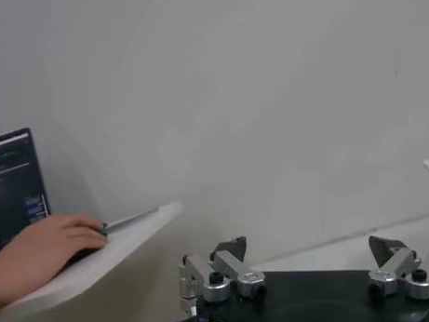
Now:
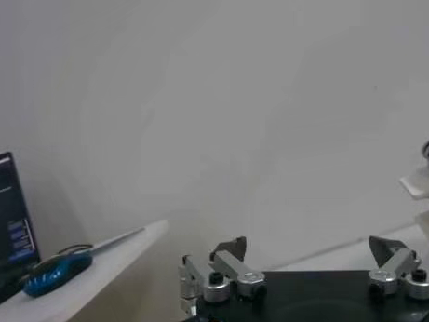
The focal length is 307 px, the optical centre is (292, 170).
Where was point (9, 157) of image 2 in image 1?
[28, 133]
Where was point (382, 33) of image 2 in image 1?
[405, 14]
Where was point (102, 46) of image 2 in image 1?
[120, 24]
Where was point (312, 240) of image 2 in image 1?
[325, 227]
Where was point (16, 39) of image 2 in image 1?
[35, 16]
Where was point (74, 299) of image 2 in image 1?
[89, 269]
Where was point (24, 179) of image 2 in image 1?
[41, 157]
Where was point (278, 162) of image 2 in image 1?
[293, 146]
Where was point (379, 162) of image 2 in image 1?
[397, 149]
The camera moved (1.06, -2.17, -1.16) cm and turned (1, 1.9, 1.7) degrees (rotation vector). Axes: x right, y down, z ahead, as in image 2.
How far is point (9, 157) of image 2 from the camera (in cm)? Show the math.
Same point in image 1: (28, 133)
Lens distortion: small
Corrected for the turn = (28, 133) rotated by (-1, -1.9, -1.7) degrees = (9, 146)
Disparity in y = 146 - 157 = -11 px
Pixels from centre = 146 - 170 = -24 px
Depth = (focal length · move down - pixels from centre · move ahead) / disparity = (307 · (-2.17) - (-24) · (-1.16)) / (-11) = (-666.19 - 27.84) / (-11) = -694.03 / (-11) = 63.1 cm
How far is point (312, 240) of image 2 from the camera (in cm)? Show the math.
Same point in image 1: (325, 227)
Lens distortion: small
Corrected for the turn = (325, 227) rotated by (-1, -1.9, -1.7) degrees = (317, 232)
Disparity in y = 232 - 240 = -8 px, too small to triangulate
Depth by eye ≈ 72.1 cm
